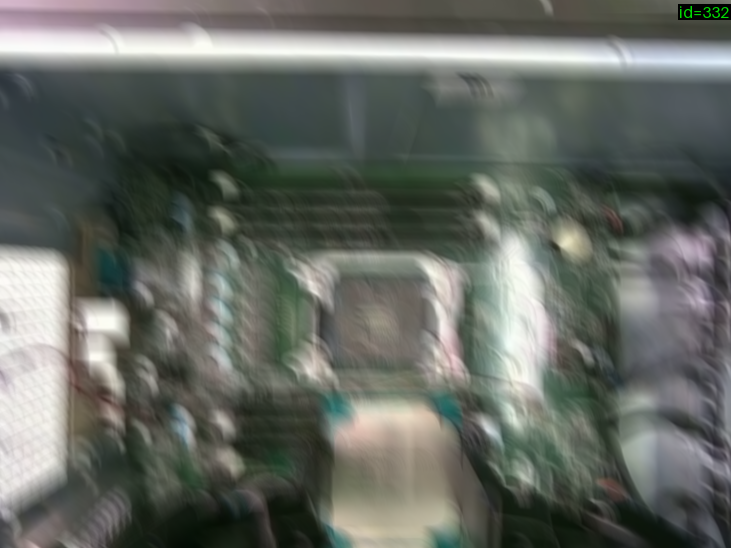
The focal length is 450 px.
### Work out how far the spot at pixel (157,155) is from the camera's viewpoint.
~9.6 inches

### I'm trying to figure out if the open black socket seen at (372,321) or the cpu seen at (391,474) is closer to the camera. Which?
The cpu

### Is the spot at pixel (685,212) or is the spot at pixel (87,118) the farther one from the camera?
The spot at pixel (685,212)

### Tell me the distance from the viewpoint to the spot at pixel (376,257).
~10.6 inches

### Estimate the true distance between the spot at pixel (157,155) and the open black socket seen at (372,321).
~6.0 inches

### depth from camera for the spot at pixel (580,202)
~10.8 inches

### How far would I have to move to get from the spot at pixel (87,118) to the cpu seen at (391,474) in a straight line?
~7.5 inches

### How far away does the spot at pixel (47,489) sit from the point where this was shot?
~8.6 inches

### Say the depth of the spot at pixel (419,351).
~10.5 inches

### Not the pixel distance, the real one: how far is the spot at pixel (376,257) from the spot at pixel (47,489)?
~8.1 inches

